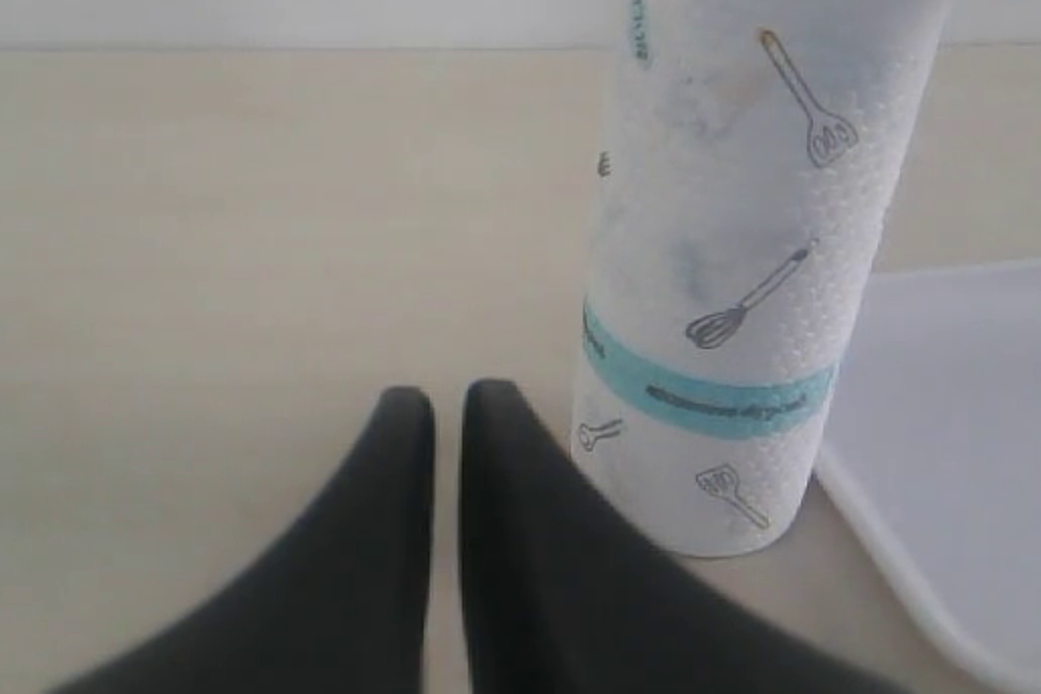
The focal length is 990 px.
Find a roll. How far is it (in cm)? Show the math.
Location: (755, 160)
Endpoints: (611, 106), (894, 190)
Size in pixels = √((894 − 611)² + (190 − 106)²) = 295 px
Actual size ≈ 7.6 cm
Distance from the camera = focal length × actual size ÷ size in pixels = 990 × 7.6 ÷ 295 = 25.5 cm
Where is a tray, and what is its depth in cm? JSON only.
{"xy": [997, 463], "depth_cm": 36.1}
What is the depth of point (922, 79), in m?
0.245
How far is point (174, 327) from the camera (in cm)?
41.8
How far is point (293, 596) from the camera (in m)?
0.071
